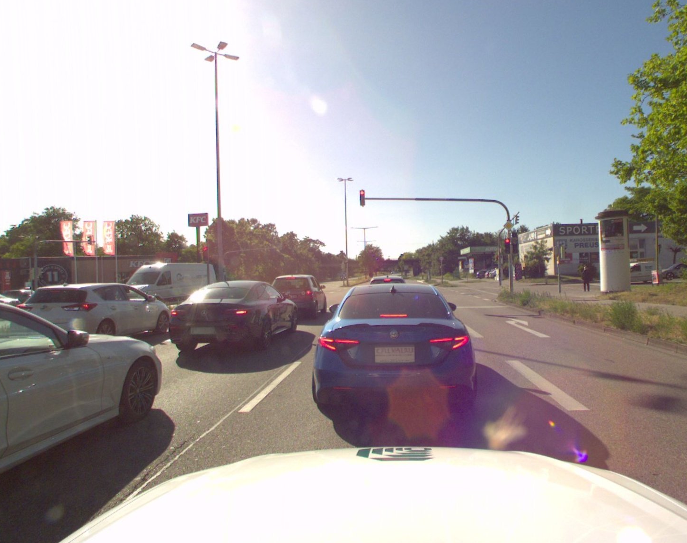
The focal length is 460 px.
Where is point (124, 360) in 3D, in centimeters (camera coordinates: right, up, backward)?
(-220, -89, -494)

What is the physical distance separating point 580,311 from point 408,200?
12958 millimetres

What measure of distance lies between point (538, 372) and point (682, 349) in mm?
3681

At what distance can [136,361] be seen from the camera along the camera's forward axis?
17.0ft

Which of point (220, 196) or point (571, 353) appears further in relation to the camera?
point (220, 196)

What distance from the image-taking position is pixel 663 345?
28.4ft

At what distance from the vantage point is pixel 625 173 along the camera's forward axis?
77.0 ft

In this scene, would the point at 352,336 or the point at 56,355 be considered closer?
the point at 56,355

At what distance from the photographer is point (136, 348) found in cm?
513

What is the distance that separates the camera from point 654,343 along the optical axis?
8949 mm

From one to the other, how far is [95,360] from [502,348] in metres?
7.30

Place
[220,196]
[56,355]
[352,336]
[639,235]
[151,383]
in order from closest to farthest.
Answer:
1. [56,355]
2. [352,336]
3. [151,383]
4. [220,196]
5. [639,235]

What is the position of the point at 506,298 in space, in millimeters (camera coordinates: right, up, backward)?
(8499, -1358, -22976)

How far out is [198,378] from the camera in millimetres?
7365

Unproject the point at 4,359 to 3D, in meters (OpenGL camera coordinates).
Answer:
(-2.43, -0.63, -3.60)

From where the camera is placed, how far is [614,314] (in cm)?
1071

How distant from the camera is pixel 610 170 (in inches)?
949

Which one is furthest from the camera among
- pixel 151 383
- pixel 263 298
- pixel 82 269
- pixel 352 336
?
pixel 82 269

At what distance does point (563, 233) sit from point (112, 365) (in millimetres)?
56040

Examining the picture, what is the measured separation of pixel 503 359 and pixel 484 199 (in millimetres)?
17777

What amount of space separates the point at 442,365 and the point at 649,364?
4777 mm

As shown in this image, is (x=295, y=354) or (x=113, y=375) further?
(x=295, y=354)

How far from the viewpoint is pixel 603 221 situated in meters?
21.3
